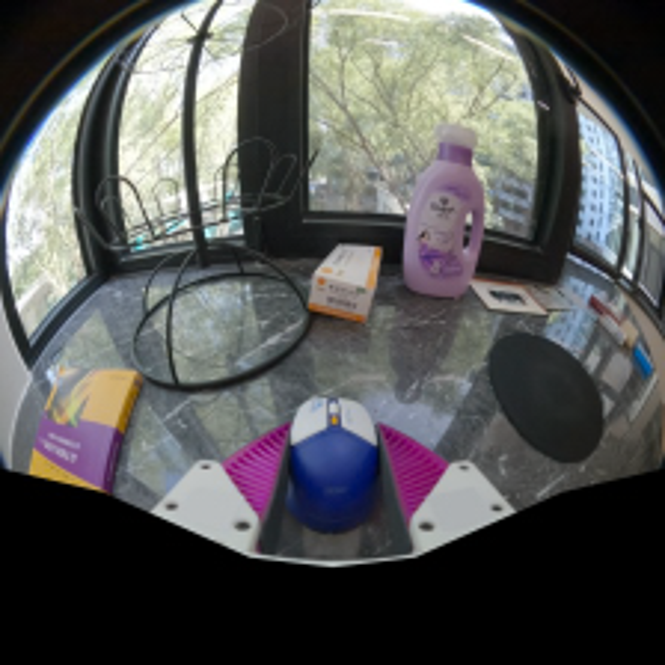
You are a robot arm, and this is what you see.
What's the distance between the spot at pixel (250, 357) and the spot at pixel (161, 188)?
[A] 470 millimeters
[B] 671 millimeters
A
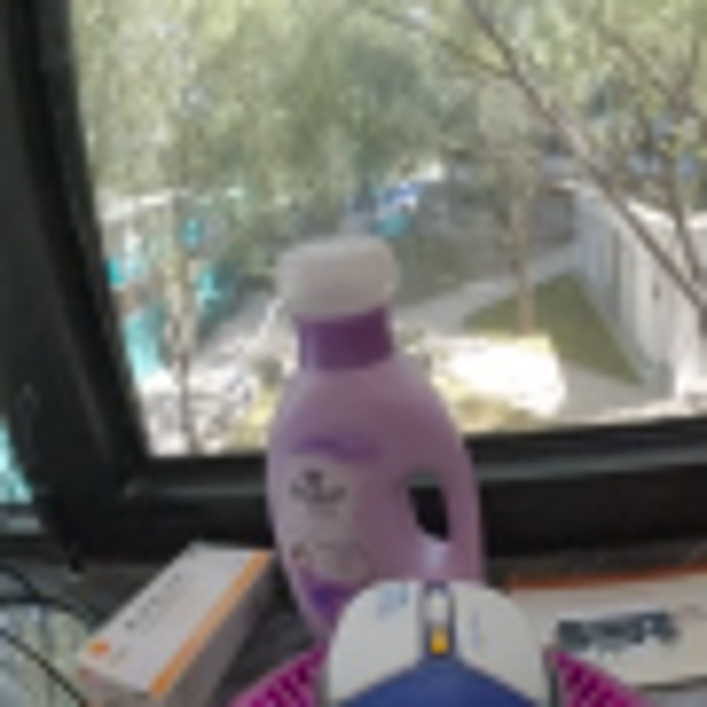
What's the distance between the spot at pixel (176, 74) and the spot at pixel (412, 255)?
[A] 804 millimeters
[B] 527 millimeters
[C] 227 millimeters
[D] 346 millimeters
C
